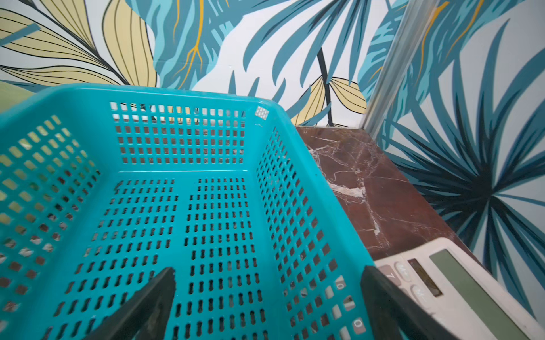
Query: Operator question: is the white calculator near (460, 283) on the right of the gripper? Answer yes or no.
Result: Yes.
Query: What's the approach-axis offset to the white calculator near (460, 283) from the fingertips? (Unit: m) Tell me briefly.
Result: 0.055 meters.
Query: up/down in my cam frame to face the white calculator near (460, 283)
Answer in a sentence.
Result: Nudge it down.
